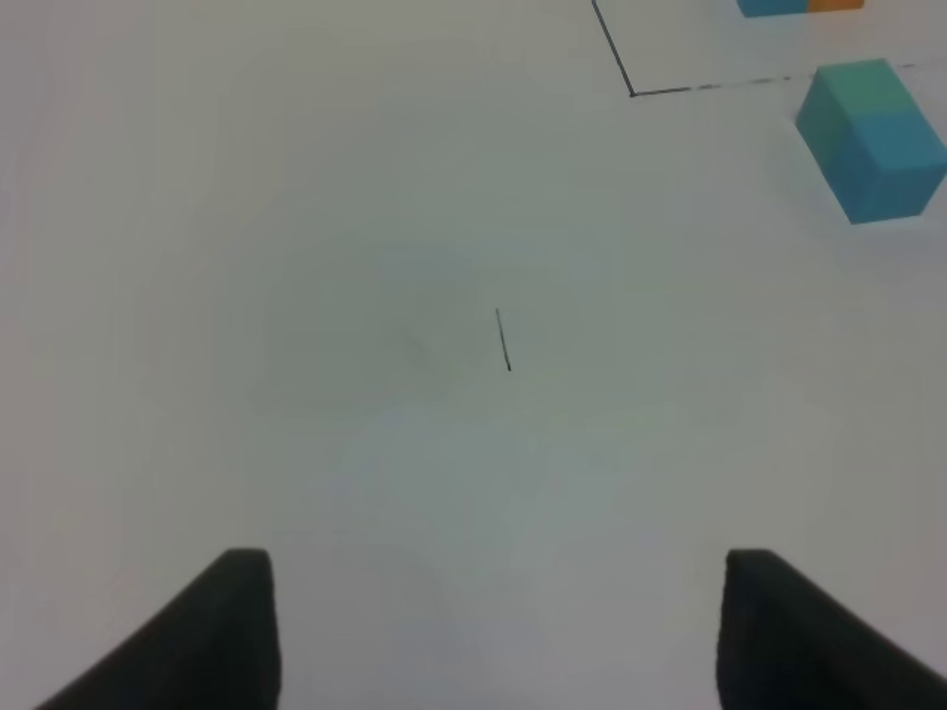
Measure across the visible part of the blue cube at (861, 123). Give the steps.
True size ≈ 8.6 cm
Opposite edges: (828, 66), (916, 215)
Size in the image = sqrt((916 - 828)^2 + (215 - 66)^2) = 173 px
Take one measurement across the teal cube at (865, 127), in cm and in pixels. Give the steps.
True size ≈ 8.6 cm
Opposite edges: (829, 65), (916, 215)
Size in the image = sqrt((916 - 829)^2 + (215 - 65)^2) = 173 px
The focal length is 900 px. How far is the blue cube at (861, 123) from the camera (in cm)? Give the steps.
Distance = focal length * true size / size in the image = 900 * 8.6 / 173 = 44.7 cm
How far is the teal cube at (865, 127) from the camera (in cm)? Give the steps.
Distance = focal length * true size / size in the image = 900 * 8.6 / 173 = 44.7 cm
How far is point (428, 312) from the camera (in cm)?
41.2
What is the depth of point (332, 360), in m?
0.40
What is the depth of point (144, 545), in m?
0.35
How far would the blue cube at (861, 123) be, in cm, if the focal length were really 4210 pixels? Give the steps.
Distance = focal length * true size / size in the image = 4210 * 8.6 / 173 = 209.3 cm
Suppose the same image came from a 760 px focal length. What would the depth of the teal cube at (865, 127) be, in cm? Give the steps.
Distance = focal length * true size / size in the image = 760 * 8.6 / 173 = 37.8 cm
